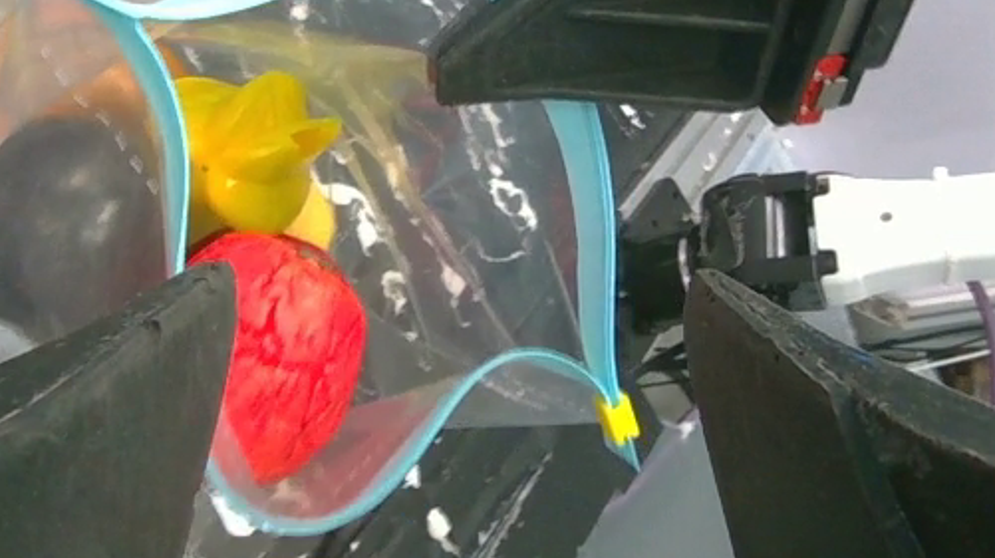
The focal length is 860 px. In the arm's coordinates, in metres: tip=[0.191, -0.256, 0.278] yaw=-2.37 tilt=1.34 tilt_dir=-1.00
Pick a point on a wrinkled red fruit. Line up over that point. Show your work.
Wrinkled red fruit: at (300, 344)
Where the gripper would land: (25, 415)
Gap right in the picture ≈ 0.020 m
Gap up in the picture ≈ 0.005 m
Picture right, in the arm's axes = (cos(yaw), sin(yaw)) = (cos(-2.37), sin(-2.37)) = (-0.717, -0.697)
Picture up, in the arm's axes = (-sin(yaw), cos(yaw)) = (0.697, -0.717)
Move = gap right * picture right + gap up * picture up = 0.020 * (-0.717, -0.697) + 0.005 * (0.697, -0.717) = (-0.011, -0.018) m
Goal = tip + move = (0.191, -0.256) + (-0.011, -0.018) = (0.180, -0.274) m
Length of the move = sqrt((-0.011)^2 + (-0.018)^2) = 0.021 m
Lined up to begin with (within 0.02 m)? 0.021 >= 0.02, so no
